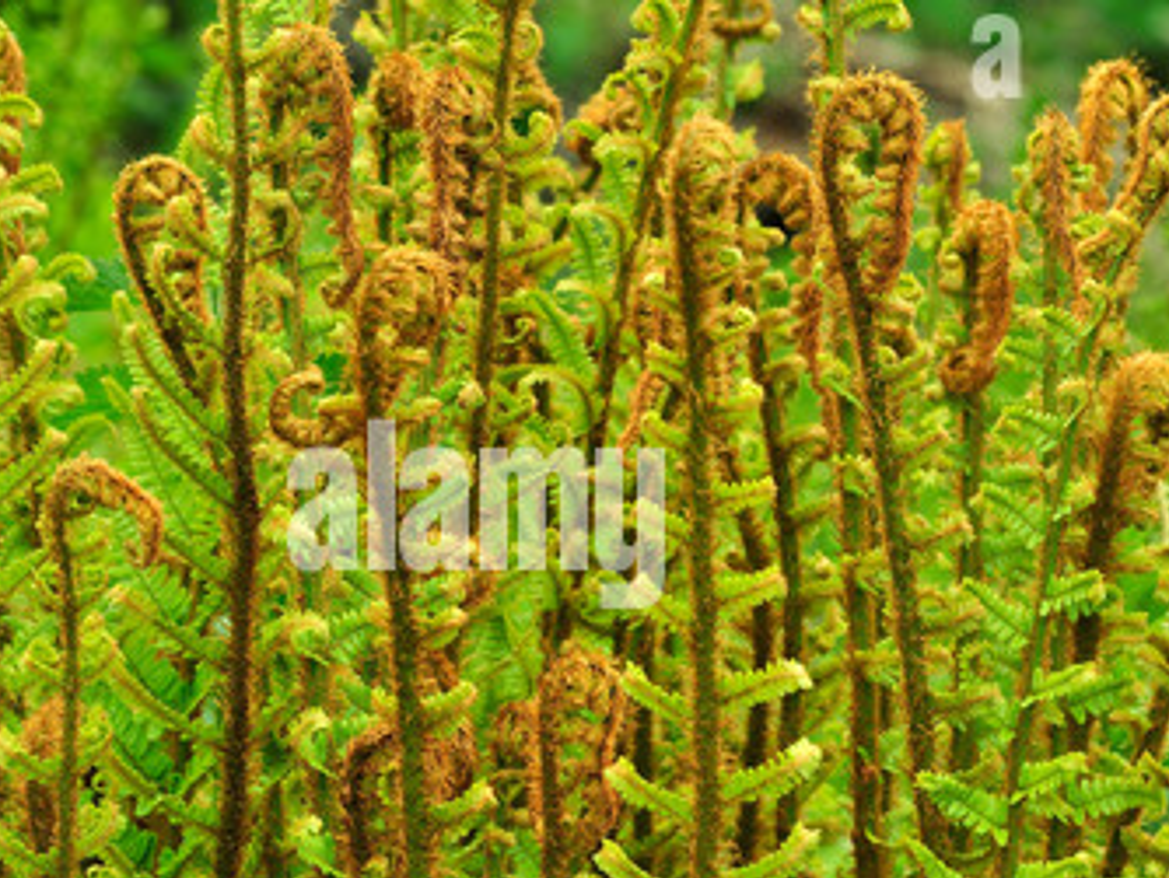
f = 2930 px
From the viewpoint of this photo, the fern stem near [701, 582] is 4 feet away.
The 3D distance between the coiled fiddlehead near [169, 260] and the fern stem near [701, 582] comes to 1 foot.
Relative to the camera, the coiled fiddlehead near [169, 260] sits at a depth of 4 feet.
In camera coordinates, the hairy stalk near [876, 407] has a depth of 4 feet.
